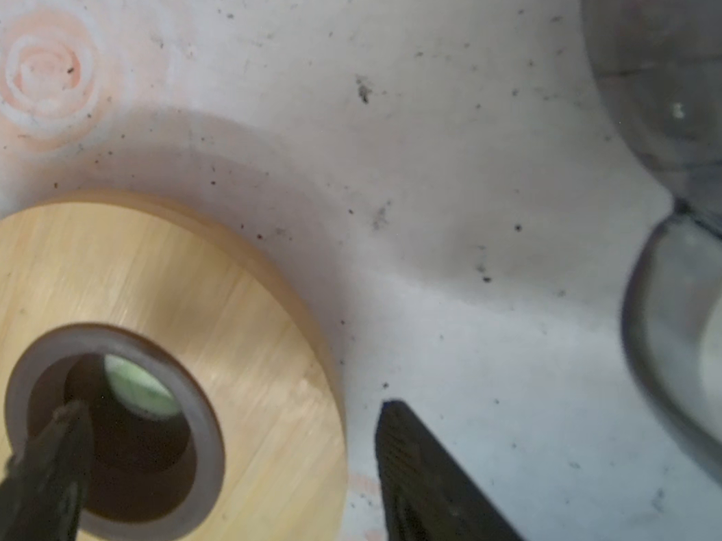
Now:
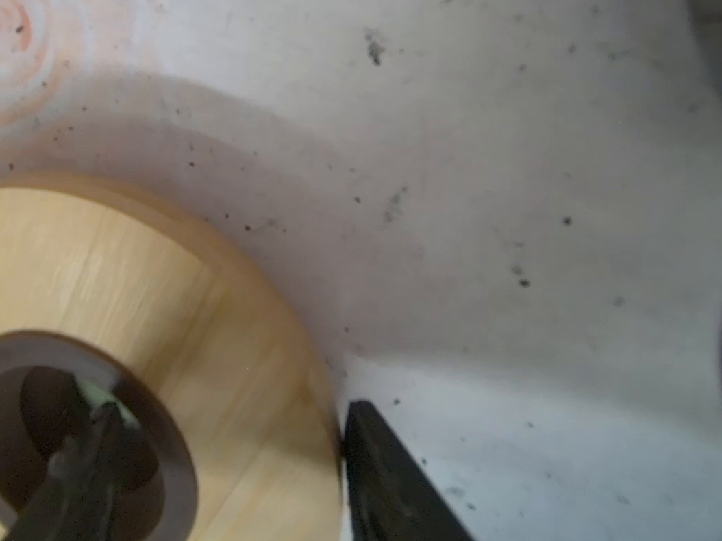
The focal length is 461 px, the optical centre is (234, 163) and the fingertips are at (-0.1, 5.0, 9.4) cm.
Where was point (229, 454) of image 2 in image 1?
[252, 423]
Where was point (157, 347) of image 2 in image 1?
[192, 331]
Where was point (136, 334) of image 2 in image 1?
[175, 321]
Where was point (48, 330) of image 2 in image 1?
[98, 322]
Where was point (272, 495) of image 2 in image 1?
[288, 457]
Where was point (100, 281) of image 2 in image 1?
[144, 277]
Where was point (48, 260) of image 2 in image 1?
[101, 261]
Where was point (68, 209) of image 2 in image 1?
[120, 218]
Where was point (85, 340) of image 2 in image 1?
[130, 329]
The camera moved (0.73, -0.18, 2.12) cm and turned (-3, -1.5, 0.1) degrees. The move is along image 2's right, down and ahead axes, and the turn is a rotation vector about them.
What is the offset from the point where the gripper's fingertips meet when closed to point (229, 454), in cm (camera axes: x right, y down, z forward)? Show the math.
Match in image 1: (252, 423)
Lens distortion: small
With the camera's turn undone = (252, 423) rotated by (3, 1.5, -0.1) degrees = (264, 392)
Shift in y = 392 - 454 = -62 px
Pixels from centre = 392 - 163 = 229 px
Depth = (focal length * move down - pixels from centre * move ahead) / shift = (461 * (-0.18) - 229 * 2.12) / (-62) = (-82.98 - 485.48) / (-62) = -568.46 / (-62) = 9.2 cm
Right of the camera: about -0.1 cm
Down from the camera: about 5.4 cm
From the fingertips = (right, down, depth) - fingertips = (-0.1, 5.4, 9.2) - (-0.1, 5.0, 9.4) = (0.0, 0.4, -0.2) cm
Would closing now pinch that exact spot? yes
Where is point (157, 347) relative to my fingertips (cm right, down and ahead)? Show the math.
Match in image 1: (192, 331)
Lens distortion: small
With the camera's turn undone = (192, 331) rotated by (3, 1.5, -0.1) degrees = (205, 304)
Shift in x = 205 - 157 = 48 px
Pixels from centre = 205 - 234 = -29 px
Depth = (focal length * move right - pixels from centre * move ahead) / shift = (461 * 0.73 - (-29) * 2.12) / 48 = (336.53 - (-61.48)) / 48 = 398.01 / 48 = 8.3 cm
Right of the camera: about -1.4 cm
Down from the camera: about 3.1 cm
From the fingertips = (right, down, depth) - fingertips = (-1.4, 3.1, 8.3) - (-0.1, 5.0, 9.4) = (-1.3, -1.9, -1.1) cm
Would closing now pinch that exact spot? no
